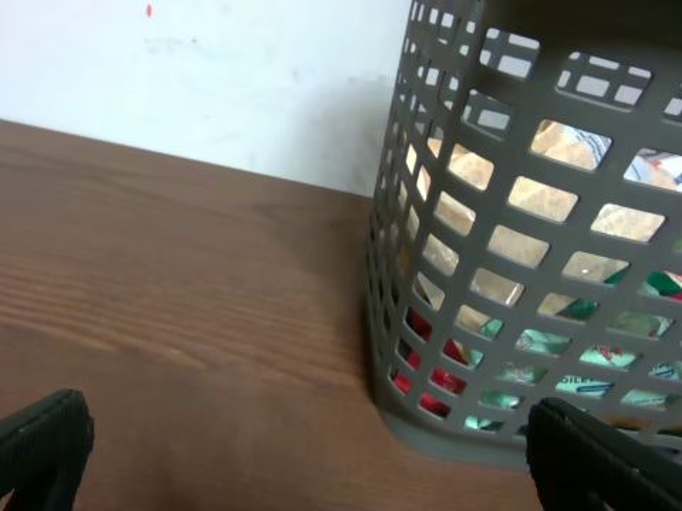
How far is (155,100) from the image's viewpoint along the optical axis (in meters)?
0.563

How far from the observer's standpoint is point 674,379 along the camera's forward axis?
23.9 centimetres

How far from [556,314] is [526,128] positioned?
93 millimetres

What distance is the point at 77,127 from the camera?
1.891 feet

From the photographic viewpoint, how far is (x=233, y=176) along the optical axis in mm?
588

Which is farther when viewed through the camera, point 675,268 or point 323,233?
point 323,233

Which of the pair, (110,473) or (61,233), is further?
(61,233)

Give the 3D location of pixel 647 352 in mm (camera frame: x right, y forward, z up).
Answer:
(144, 226, -46)

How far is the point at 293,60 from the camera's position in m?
0.545

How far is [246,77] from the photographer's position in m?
0.553

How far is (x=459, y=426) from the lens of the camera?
269 millimetres

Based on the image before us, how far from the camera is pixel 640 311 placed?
209mm

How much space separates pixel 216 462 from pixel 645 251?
0.775 feet

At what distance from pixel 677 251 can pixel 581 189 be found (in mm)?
52

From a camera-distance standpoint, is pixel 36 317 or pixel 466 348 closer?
pixel 466 348

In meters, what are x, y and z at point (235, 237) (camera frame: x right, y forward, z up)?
(-0.109, 0.465, 0.018)

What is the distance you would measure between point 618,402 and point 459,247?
0.128m

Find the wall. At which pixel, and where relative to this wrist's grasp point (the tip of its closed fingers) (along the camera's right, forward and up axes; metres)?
[209, 85], offset (-0.155, 0.462, 0.243)
